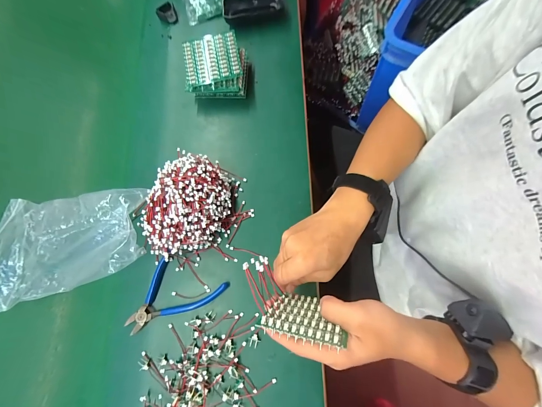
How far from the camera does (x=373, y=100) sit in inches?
26.73

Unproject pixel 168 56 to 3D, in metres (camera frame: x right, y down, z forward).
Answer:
(-0.192, -0.273, 0.468)

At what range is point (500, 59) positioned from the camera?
9.02 inches

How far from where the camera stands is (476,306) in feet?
0.82

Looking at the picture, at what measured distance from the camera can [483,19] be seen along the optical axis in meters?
0.25

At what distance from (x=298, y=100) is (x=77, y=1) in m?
1.17

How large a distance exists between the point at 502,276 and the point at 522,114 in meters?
0.15

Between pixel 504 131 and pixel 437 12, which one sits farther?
pixel 437 12

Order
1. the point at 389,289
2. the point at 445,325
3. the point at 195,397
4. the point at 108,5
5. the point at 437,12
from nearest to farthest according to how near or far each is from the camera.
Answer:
the point at 445,325 → the point at 195,397 → the point at 389,289 → the point at 437,12 → the point at 108,5

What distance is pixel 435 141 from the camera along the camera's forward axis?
0.31 metres

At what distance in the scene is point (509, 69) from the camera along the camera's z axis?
21.9 cm

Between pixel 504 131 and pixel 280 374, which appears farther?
pixel 280 374

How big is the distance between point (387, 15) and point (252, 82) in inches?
22.07

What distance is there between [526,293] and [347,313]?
6.09 inches

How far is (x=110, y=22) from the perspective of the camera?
3.756 feet

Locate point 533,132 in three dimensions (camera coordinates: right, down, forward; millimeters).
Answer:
(204, -55, 195)

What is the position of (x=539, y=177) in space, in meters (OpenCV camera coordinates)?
(0.209, -0.020, 0.197)

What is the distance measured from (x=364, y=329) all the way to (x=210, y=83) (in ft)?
1.30

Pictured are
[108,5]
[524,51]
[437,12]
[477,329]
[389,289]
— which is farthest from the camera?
[108,5]

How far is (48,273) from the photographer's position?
0.38 meters

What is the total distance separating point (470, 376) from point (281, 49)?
52.5 centimetres

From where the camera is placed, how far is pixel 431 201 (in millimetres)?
327

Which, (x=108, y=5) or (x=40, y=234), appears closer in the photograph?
(x=40, y=234)
